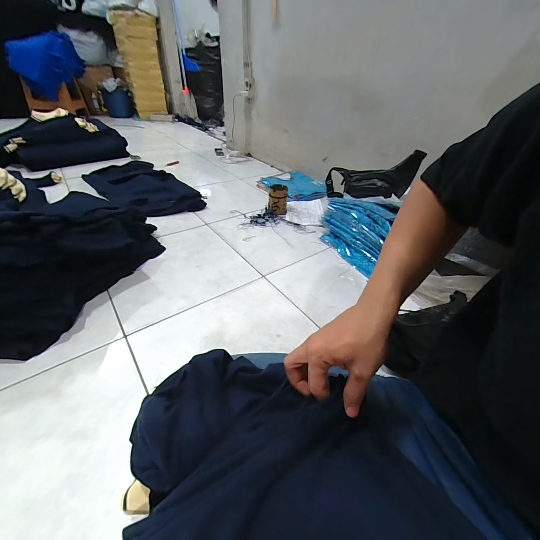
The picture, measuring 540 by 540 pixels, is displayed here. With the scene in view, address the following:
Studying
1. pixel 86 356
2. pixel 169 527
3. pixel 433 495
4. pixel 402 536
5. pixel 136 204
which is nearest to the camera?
pixel 402 536

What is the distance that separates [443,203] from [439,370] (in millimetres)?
219

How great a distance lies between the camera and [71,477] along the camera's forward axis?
0.423m

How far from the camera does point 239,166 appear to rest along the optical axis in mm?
1629

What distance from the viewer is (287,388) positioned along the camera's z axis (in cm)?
33.7

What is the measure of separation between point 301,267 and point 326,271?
3.31 inches

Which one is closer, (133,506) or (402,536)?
(402,536)

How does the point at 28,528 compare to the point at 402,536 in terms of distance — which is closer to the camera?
the point at 402,536

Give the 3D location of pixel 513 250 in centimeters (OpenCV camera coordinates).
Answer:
(28.4, -2.3, 29.6)

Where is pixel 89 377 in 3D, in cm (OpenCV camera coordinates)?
(-36.9, 21.9, 55.1)

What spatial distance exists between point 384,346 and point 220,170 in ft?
4.969

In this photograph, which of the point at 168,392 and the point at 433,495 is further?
the point at 168,392

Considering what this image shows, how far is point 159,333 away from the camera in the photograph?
0.632 meters

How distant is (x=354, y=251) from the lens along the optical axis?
916 mm

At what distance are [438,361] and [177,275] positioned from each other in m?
0.691

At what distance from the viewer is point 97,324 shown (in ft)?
2.123

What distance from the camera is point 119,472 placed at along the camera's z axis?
0.433m

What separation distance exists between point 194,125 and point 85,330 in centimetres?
240.0

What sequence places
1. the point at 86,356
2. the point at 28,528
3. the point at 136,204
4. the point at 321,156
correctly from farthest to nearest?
the point at 321,156 → the point at 136,204 → the point at 86,356 → the point at 28,528

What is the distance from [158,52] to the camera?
7.103ft

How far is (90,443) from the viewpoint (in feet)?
1.506

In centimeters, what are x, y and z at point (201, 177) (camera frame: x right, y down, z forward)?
(-41.4, -56.4, 158.7)

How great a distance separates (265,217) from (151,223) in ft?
1.469
